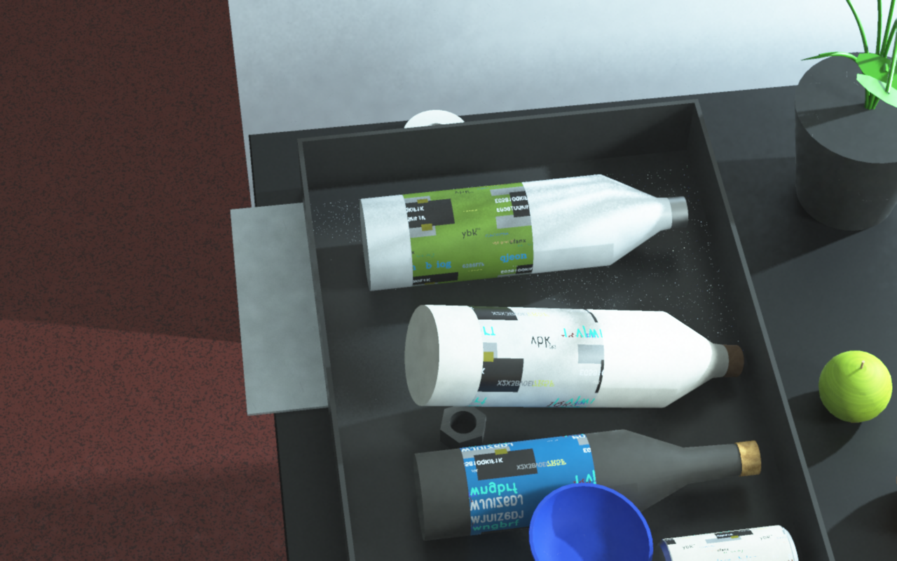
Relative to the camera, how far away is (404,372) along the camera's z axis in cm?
177.3

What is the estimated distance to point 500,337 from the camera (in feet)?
5.358

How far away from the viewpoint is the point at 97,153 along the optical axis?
294.5cm

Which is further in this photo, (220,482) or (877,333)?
(220,482)

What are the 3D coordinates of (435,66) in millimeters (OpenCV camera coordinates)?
(-16, -260, 2311)

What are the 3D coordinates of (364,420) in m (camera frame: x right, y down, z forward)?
(-0.078, 0.128, 1.740)

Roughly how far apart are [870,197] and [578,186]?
0.933ft

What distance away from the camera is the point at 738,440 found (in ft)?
5.683

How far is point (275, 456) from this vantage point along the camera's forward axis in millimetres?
2619

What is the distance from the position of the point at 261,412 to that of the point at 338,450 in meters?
0.135

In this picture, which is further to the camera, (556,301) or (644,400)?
(556,301)

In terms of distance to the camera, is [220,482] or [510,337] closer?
[510,337]

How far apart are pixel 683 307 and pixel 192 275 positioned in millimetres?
1155

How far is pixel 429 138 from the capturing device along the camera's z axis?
6.133 feet

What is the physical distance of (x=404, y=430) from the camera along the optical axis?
1734 millimetres

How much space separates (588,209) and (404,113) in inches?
24.91

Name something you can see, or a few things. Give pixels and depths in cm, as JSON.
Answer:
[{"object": "bottle", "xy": [508, 230], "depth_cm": 177.5}]

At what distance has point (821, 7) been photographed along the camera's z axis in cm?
231.7
